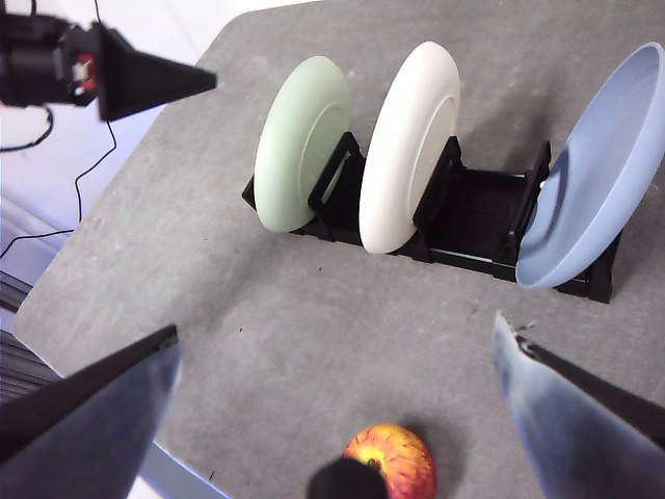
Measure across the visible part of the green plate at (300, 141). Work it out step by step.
True size ≈ 18.9 cm
Edge pixels: (266, 228), (332, 61)
Size in pixels = sqrt((332 - 266)^2 + (228 - 61)^2) = 180 px
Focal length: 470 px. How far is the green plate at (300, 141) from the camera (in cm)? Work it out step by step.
Distance = focal length * true size / size in pixels = 470 * 18.9 / 180 = 49.4 cm
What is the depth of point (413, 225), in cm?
45.5
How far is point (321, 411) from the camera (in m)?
0.467
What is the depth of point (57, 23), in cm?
34.1
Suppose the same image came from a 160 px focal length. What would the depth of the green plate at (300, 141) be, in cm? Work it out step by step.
Distance = focal length * true size / size in pixels = 160 * 18.9 / 180 = 16.8 cm
